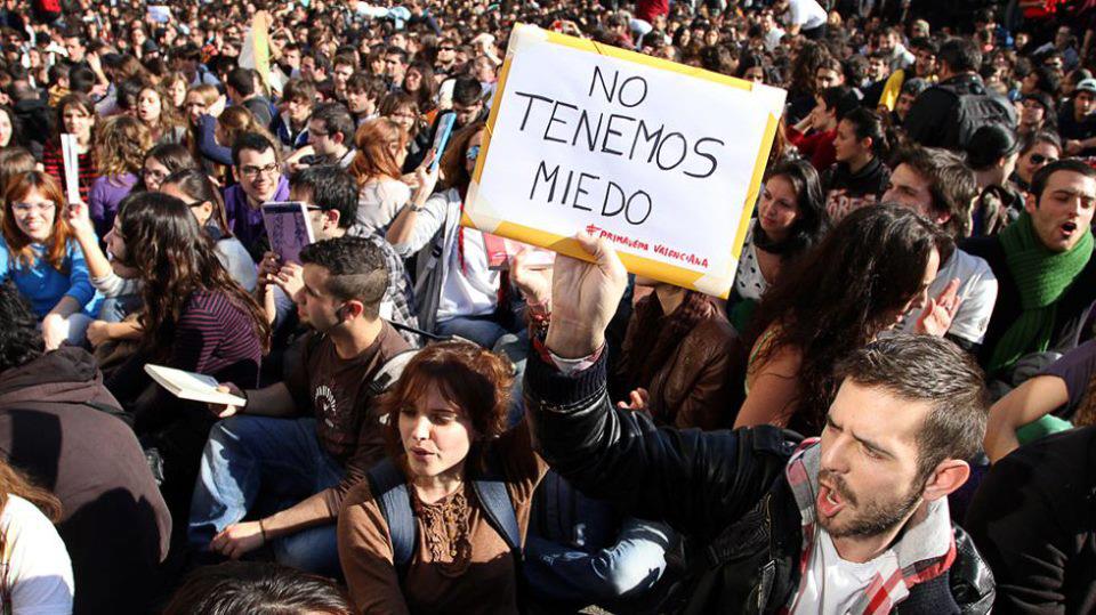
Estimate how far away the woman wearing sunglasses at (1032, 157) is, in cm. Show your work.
Edges: (1057, 135), (1011, 183)
Physical size ≈ 36.8 cm
Size in the image = sqrt((1057 - 1011)^2 + (183 - 135)^2) = 66 px
Focal length ≈ 890 px
Depth = focal length * physical size / size in the image = 890 * 36.8 / 66 = 496.2 cm
